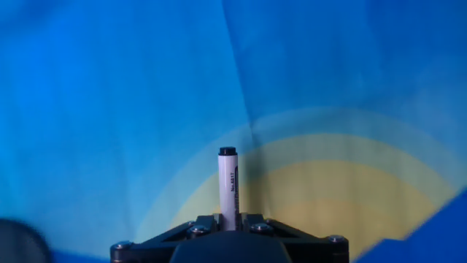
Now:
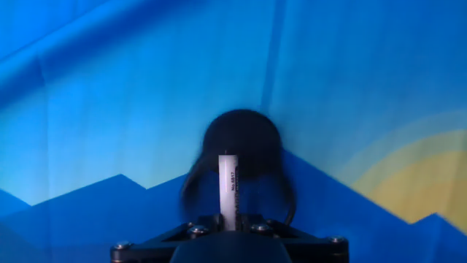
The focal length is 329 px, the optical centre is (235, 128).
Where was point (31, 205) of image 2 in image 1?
out of view
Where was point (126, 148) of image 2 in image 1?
out of view
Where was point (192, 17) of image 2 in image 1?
out of view
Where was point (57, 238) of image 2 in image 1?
out of view
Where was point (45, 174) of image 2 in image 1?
out of view
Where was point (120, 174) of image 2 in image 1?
out of view
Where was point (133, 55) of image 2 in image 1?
out of view
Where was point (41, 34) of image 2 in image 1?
out of view
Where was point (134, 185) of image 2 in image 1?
out of view
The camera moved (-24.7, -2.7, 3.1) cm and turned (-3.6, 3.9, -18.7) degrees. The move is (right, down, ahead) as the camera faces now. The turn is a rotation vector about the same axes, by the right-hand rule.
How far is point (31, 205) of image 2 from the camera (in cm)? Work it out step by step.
Match in image 1: out of view, so can't triangulate
Estimated depth: about 35.9 cm
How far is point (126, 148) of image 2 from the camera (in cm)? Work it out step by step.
Match in image 1: out of view, so can't triangulate
Estimated depth: about 34.8 cm
